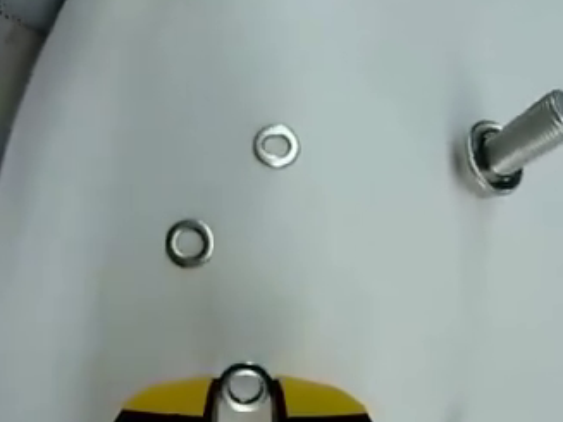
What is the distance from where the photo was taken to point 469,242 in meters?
0.156

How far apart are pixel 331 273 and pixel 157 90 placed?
0.111 m

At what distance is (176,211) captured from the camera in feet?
0.468

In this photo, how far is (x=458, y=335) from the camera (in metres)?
0.144

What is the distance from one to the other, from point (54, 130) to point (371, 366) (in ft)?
0.576

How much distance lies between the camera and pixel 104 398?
12.0cm

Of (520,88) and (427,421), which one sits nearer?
(427,421)

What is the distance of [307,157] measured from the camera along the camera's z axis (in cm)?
15.5

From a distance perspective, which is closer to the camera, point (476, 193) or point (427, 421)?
point (427, 421)

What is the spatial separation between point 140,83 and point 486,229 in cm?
17.9

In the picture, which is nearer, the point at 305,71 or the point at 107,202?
the point at 107,202

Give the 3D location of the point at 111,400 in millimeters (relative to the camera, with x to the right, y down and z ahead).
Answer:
(-66, 76, 120)

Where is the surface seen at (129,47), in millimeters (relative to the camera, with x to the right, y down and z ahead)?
(-74, -84, 160)

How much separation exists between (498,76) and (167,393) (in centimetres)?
23.3

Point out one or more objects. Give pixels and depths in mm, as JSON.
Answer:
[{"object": "bolt", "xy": [522, 136], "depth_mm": 123}, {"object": "white table", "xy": [407, 367], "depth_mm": 138}, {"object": "loose washer", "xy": [190, 243], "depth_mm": 140}]

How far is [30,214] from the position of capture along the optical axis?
0.134 meters

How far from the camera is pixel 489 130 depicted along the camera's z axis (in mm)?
152

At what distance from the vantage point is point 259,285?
0.458ft
